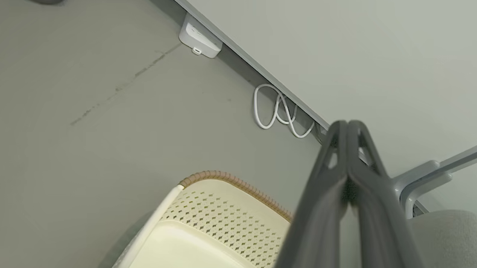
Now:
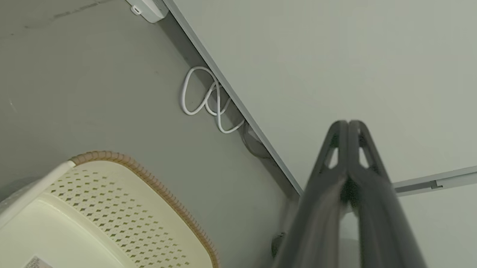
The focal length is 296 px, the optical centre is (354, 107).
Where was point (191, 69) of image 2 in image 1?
[256, 88]
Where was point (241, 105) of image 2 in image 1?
[307, 108]
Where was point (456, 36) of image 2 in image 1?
out of view
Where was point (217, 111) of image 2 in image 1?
[289, 120]
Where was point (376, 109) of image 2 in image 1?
[436, 74]
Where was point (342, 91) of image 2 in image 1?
[396, 67]
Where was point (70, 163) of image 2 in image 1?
[180, 187]
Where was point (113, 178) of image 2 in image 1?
[218, 194]
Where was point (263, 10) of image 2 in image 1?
[300, 13]
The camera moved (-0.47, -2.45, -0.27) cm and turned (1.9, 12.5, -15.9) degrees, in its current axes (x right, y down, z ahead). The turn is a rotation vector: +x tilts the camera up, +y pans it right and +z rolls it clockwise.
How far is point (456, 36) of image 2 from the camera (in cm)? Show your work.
Same point in image 1: out of view, so can't triangulate
Depth ≈ 62.7 cm
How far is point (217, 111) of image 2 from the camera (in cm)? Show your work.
Same point in image 1: (289, 120)
Lens distortion: small
With the camera's turn undone = (289, 120) rotated by (-1.9, -12.5, 15.9) degrees = (215, 102)
Disparity in y = 102 - 111 = -9 px, too small to triangulate
Depth ≈ 76.9 cm
